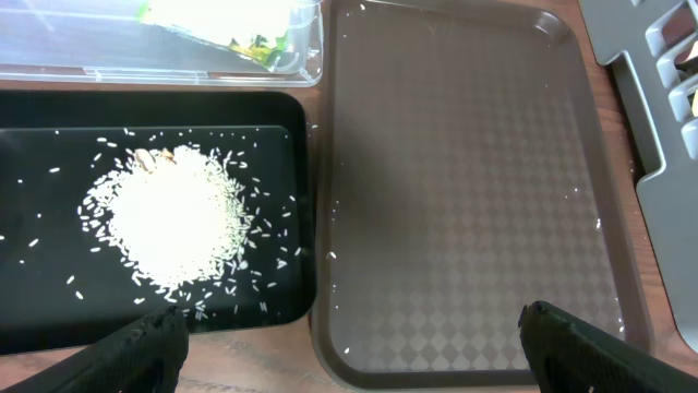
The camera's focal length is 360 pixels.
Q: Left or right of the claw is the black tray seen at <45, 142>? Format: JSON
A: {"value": "left"}
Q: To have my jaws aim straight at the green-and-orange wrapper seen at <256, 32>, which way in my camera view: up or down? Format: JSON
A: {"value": "up"}
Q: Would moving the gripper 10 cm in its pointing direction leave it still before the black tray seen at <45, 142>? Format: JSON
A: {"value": true}
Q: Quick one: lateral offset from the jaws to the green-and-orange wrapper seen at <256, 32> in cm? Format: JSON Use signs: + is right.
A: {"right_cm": -8.7}
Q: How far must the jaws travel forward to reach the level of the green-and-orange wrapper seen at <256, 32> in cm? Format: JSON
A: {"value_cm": 28.3}
